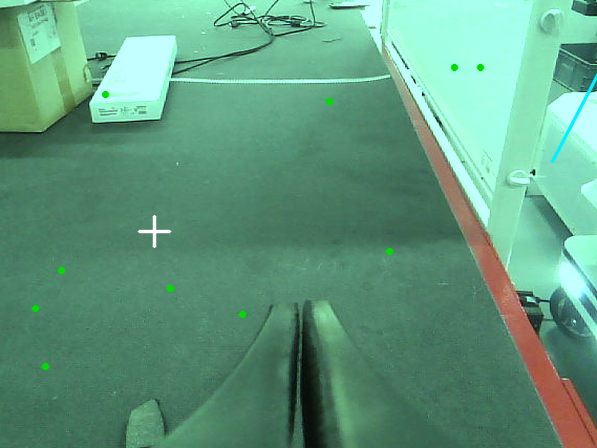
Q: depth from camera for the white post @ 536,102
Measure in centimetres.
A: 60.6 cm.
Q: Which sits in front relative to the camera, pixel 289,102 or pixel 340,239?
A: Pixel 340,239.
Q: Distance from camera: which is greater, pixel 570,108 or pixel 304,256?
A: Pixel 570,108.
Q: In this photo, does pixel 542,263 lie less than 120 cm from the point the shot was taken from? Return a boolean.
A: False
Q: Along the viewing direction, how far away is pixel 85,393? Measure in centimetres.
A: 49.9 cm.
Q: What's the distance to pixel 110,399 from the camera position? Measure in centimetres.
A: 49.4 cm.
